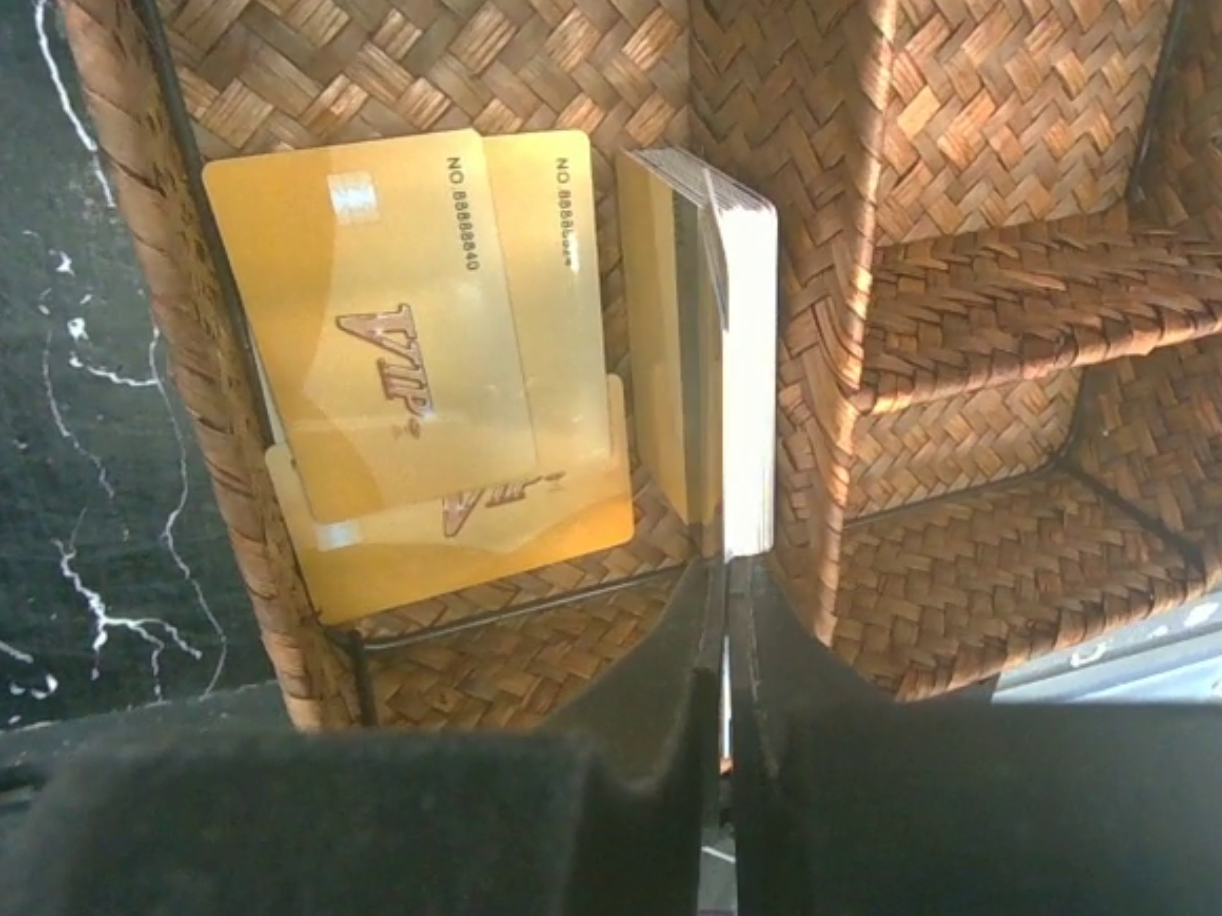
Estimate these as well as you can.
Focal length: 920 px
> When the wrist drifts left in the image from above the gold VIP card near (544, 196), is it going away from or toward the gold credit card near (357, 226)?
Toward.
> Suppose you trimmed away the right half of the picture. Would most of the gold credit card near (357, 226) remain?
Yes.
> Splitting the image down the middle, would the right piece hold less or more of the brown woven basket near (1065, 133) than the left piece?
More.
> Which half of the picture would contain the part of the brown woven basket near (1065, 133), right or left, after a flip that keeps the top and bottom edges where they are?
Left.
